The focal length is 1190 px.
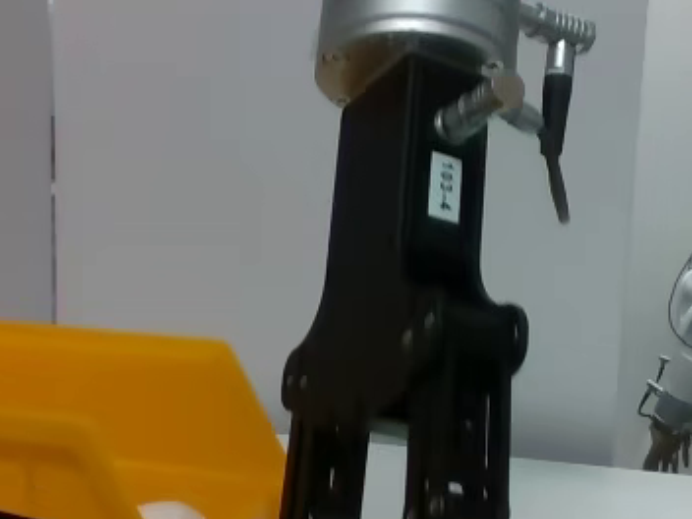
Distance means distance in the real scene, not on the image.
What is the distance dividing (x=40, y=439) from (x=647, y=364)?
230.3 centimetres

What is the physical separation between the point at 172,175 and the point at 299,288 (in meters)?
0.120

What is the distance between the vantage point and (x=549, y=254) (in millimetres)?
810

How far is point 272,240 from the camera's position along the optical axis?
0.845 metres

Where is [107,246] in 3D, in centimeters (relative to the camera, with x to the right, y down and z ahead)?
(-17.2, -0.9, 86.6)

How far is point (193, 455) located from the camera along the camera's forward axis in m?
0.553

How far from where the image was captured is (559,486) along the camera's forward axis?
729 mm

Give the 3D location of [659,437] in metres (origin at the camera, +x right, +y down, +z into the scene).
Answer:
(0.539, 0.307, 2.055)

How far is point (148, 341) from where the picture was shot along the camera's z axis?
21.86 inches

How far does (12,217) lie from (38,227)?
0.061 ft

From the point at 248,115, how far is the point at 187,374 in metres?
0.325

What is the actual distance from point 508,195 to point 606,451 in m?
0.190

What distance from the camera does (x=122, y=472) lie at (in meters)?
0.559

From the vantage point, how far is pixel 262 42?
2.706 feet

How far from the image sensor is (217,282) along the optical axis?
85.6cm

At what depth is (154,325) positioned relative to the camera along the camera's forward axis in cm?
86.9

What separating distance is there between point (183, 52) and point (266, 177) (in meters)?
0.103

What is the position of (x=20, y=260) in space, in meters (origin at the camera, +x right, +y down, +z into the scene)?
(-0.232, 0.001, 0.859)
